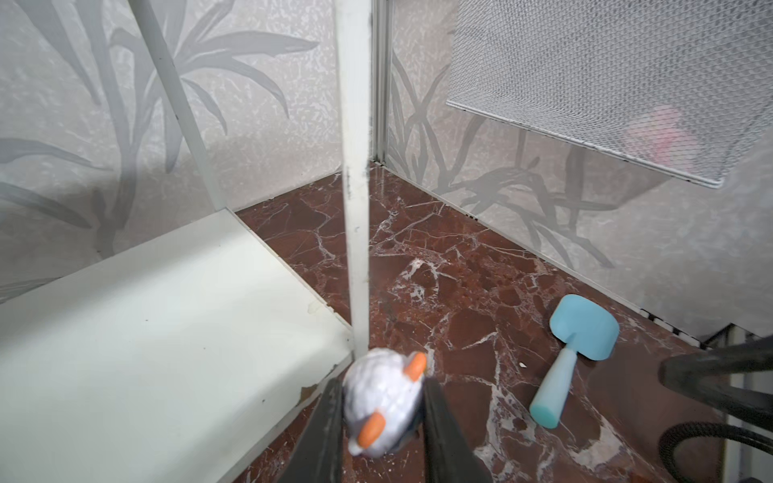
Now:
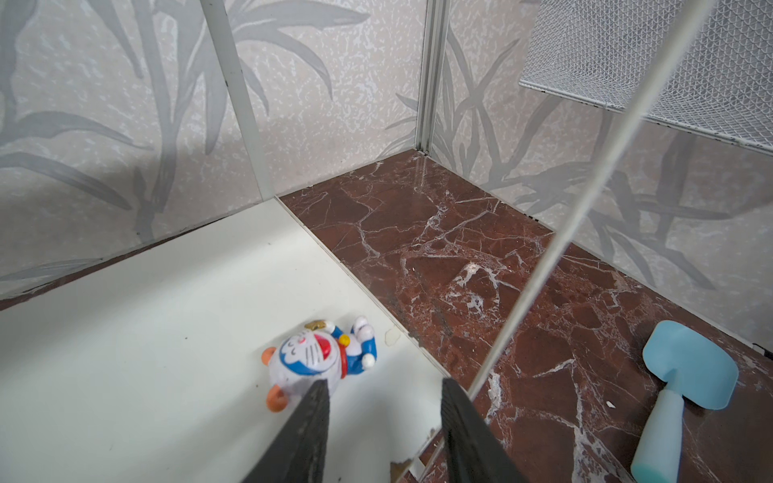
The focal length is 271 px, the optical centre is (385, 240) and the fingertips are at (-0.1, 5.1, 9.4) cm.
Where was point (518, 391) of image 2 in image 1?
[448, 361]
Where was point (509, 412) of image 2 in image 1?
[440, 379]
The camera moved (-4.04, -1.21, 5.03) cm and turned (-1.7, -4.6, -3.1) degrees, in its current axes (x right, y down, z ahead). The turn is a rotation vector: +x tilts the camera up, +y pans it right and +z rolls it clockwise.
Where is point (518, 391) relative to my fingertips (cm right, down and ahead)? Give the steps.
Match in image 1: (448, 361)
Lens distortion: small
Without the rotation = (448, 361) rotated by (1.7, 4.6, 3.1) degrees = (464, 358)
Shift in x = 464 - 518 = -54 px
Pixels from centre = 464 - 385 = 79 px
Depth = (focal length × move right - pixels from centre × move ahead) / shift = (271 × (-4.04) - 79 × 5.03) / (-54) = (-1094.84 - 397.37) / (-54) = -1492.21 / (-54) = 27.6 cm
Right of the camera ≈ 13.6 cm
Down from the camera ≈ 14.4 cm
Offset = (right, down, depth) - fingertips = (13.6, 14.4, 27.6) - (-0.1, 5.1, 9.4) = (13.7, 9.3, 18.2) cm
Would the fingertips close on that exact spot? no
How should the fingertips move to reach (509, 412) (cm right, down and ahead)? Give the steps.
Match in image 1: (440, 379)
Lens distortion: small
Without the rotation = (440, 379) rotated by (1.7, 4.6, 3.1) degrees = (455, 375)
Shift in x = 455 - 509 = -54 px
Pixels from centre = 455 - 385 = 70 px
Depth = (focal length × move right - pixels from centre × move ahead) / shift = (271 × (-4.04) - 70 × 5.03) / (-54) = (-1094.84 - 352.1) / (-54) = -1446.94 / (-54) = 26.8 cm
Right of the camera ≈ 12.3 cm
Down from the camera ≈ 16.0 cm
Offset = (right, down, depth) - fingertips = (12.3, 16.0, 26.8) - (-0.1, 5.1, 9.4) = (12.4, 10.9, 17.4) cm
Would the fingertips close on that exact spot? no
